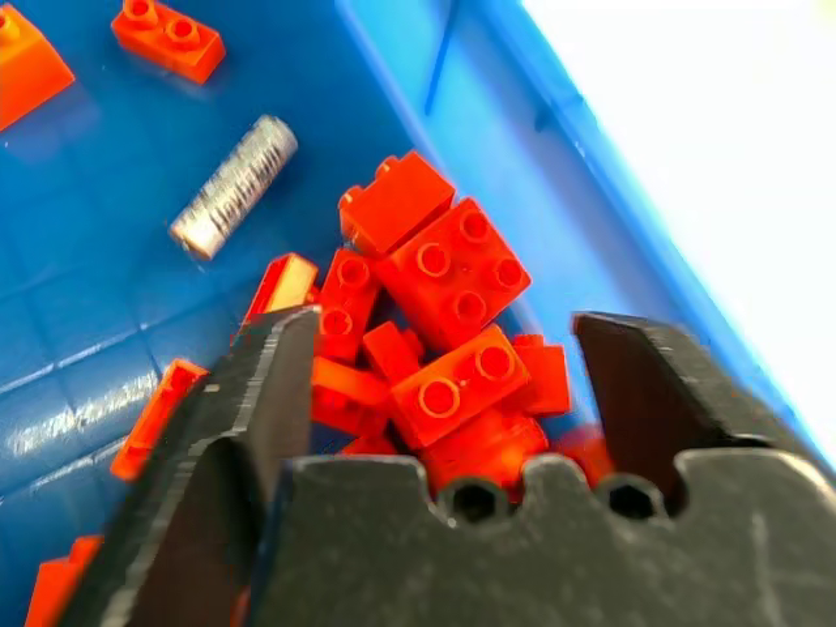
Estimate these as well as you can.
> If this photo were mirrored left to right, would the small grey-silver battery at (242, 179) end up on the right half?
Yes
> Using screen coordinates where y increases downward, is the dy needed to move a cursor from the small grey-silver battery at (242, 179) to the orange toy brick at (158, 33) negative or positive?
Negative
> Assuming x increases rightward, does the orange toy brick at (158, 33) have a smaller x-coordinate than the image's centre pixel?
Yes
